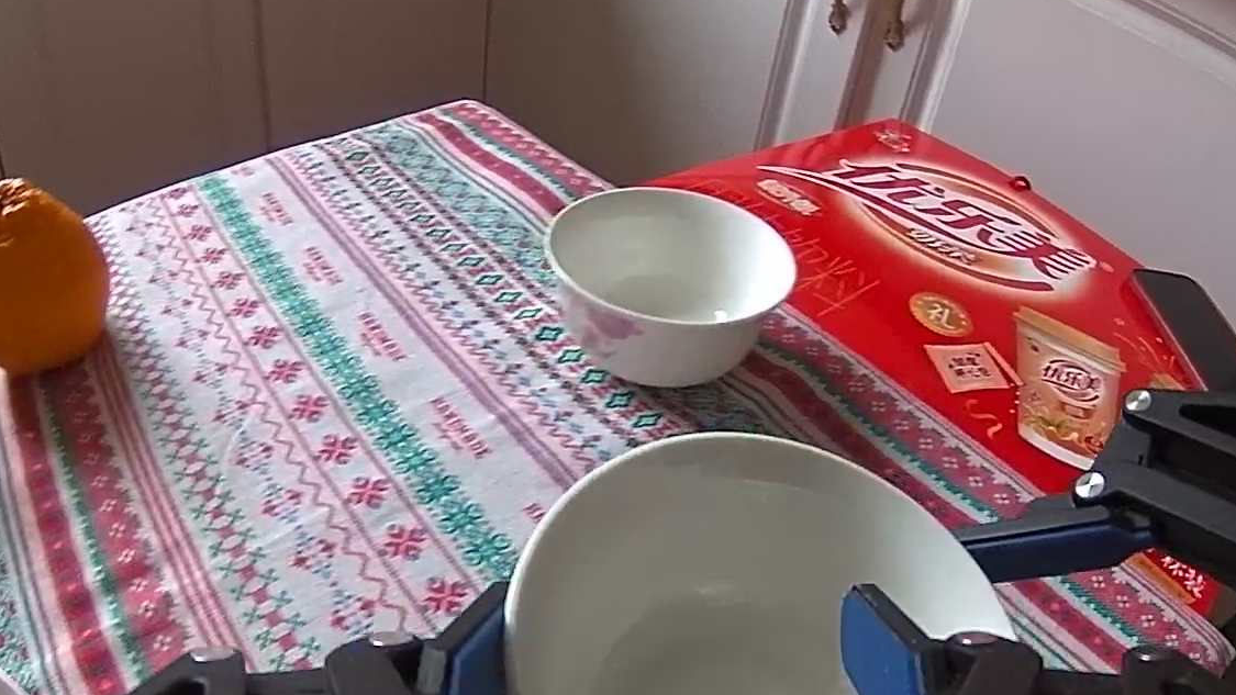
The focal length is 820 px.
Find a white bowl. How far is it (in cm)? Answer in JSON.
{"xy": [671, 280], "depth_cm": 40.5}
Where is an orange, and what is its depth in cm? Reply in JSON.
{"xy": [30, 265], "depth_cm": 26.7}
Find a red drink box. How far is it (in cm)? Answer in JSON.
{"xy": [1001, 310], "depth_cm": 49.6}
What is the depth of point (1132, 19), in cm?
59.0
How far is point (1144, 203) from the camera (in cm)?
66.3
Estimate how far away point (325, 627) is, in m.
0.255
